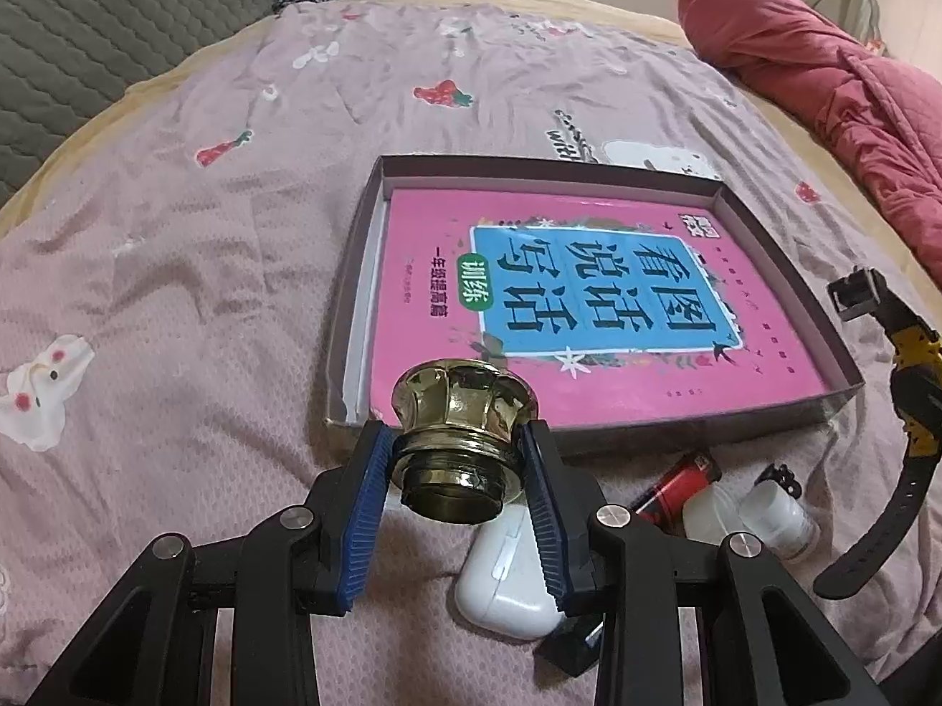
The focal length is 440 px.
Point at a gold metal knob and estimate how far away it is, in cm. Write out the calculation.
Position in the image: (464, 426)
Edges: (397, 442), (514, 442)
Apparent span = 514 - 397 = 117 px
Real span ≈ 2.9 cm
Depth = focal length × real span / apparent span = 440 × 2.9 / 117 = 10.9 cm
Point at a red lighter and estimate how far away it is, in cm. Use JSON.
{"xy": [679, 484], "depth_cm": 18.8}
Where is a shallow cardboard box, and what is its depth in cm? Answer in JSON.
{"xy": [353, 285], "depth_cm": 23.2}
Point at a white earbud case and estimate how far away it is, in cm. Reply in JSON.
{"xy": [503, 580], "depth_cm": 14.6}
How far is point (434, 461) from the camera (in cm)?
10.1
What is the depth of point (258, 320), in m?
0.23
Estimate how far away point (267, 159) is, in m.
0.34
